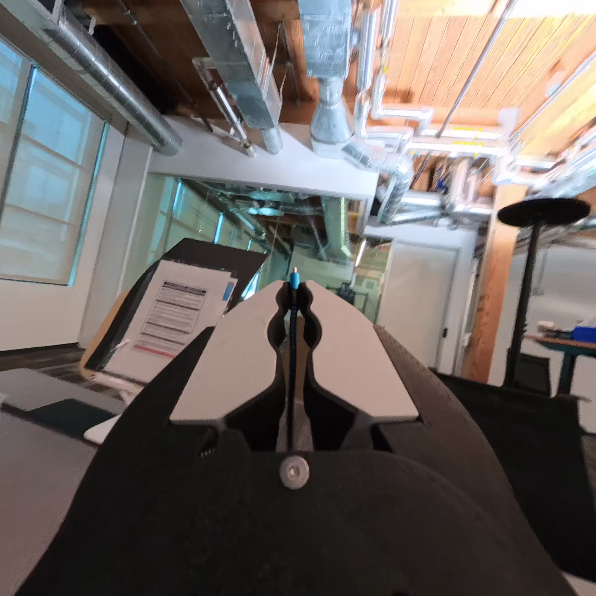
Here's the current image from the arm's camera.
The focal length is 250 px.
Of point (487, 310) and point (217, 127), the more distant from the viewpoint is point (217, 127).
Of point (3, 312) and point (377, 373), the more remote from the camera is point (3, 312).
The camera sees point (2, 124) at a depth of 2.24 m.
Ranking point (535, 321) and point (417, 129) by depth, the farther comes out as point (535, 321).
